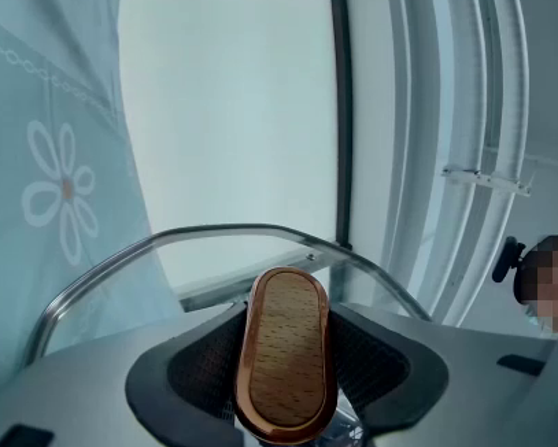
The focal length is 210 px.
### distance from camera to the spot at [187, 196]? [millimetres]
About 895 mm from the camera.

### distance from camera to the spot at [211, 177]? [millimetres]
About 914 mm from the camera.

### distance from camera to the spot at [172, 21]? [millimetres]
About 571 mm from the camera.

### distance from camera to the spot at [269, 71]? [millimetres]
About 834 mm from the camera.

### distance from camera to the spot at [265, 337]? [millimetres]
About 88 mm from the camera.

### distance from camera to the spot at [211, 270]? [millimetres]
About 1087 mm from the camera.

